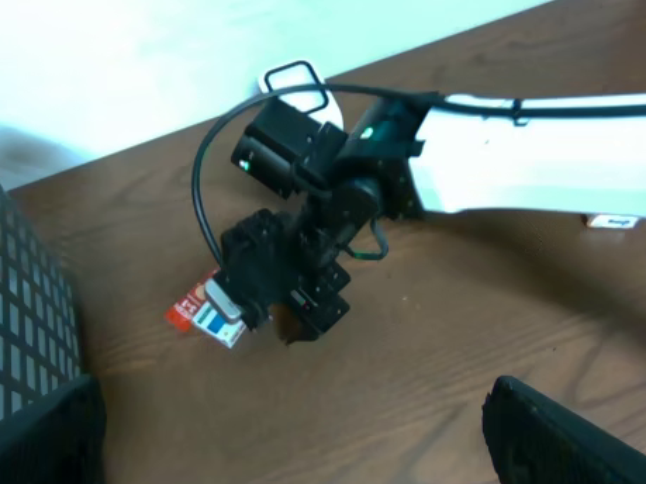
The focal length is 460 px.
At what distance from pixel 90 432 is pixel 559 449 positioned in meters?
0.087

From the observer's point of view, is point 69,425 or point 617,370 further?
point 617,370

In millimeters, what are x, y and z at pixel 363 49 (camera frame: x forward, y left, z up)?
(751, -65, 315)

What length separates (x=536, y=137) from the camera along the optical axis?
246 mm

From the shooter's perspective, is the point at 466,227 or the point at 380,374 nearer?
the point at 380,374

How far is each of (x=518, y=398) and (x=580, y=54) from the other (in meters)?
0.856

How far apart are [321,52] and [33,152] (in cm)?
46.0

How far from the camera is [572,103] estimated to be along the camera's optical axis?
253 mm

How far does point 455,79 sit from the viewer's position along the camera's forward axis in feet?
2.451

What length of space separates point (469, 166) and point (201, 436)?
0.380 m

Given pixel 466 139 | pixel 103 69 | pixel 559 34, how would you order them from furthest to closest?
pixel 559 34 → pixel 103 69 → pixel 466 139

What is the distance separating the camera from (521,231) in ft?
1.939

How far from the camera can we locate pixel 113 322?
53.6 centimetres

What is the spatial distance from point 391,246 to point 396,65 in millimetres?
358

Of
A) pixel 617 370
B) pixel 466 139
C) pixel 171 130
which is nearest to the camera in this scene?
pixel 466 139

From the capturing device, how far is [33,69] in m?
0.546

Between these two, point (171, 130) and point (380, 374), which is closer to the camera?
point (380, 374)

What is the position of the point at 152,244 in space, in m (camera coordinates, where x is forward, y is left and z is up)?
(0.596, 0.228, -0.003)

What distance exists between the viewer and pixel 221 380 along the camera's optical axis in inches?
19.59

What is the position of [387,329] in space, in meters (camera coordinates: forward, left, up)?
(0.525, -0.072, -0.099)

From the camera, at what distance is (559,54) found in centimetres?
77.2

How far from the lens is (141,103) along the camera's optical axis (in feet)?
2.132

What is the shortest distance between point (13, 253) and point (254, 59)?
17.61 inches
